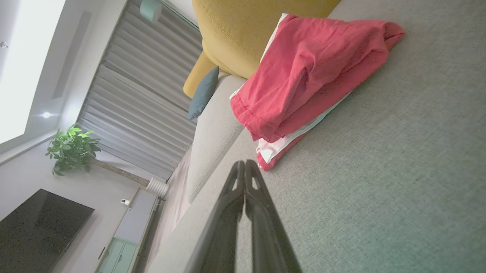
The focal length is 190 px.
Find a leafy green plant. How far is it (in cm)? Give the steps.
Location: (72, 149)
Opposite edges: (65, 131), (80, 169)
Apparent size = √((80 − 65)² + (169 − 131)²) = 41 px
True size ≈ 66.3 cm
Depth = focal length × true size ÷ apparent size = 190 × 66.3 ÷ 41 = 307.2 cm
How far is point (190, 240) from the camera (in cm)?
37.5
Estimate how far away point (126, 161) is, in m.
3.945
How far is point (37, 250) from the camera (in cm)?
185.5
